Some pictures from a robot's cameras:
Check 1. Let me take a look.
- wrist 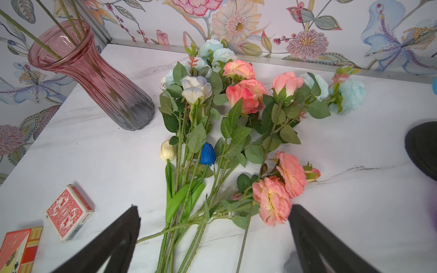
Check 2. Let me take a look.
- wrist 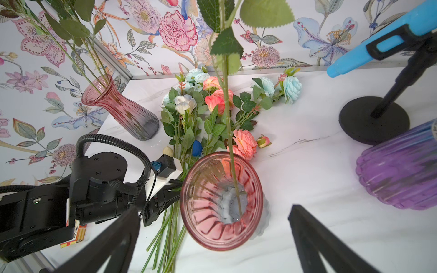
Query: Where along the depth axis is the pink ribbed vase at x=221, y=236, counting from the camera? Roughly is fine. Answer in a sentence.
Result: Along the camera's viewing axis, the pink ribbed vase at x=221, y=236 is 7 in out.
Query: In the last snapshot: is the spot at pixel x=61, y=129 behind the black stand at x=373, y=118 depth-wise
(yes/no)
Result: Yes.
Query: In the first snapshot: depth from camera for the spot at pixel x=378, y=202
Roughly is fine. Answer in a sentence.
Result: The camera is separated from the spot at pixel x=378, y=202 by 10 in.
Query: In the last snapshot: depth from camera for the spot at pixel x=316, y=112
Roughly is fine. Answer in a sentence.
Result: Measured from the camera, the spot at pixel x=316, y=112 is 16 in away.
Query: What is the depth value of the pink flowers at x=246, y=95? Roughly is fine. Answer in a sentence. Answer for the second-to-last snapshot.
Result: From where the picture was taken, the pink flowers at x=246, y=95 are about 12 in away.
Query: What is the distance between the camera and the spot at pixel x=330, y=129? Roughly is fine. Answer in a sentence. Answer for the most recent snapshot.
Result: The distance from the camera to the spot at pixel x=330, y=129 is 14 in.
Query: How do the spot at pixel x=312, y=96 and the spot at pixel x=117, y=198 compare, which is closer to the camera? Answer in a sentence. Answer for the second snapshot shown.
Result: In the depth comparison of the spot at pixel x=312, y=96 and the spot at pixel x=117, y=198, the closer one is the spot at pixel x=117, y=198.
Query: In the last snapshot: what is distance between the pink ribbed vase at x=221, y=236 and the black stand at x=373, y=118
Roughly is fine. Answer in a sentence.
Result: The segment joining the pink ribbed vase at x=221, y=236 and the black stand at x=373, y=118 has a length of 16 in.
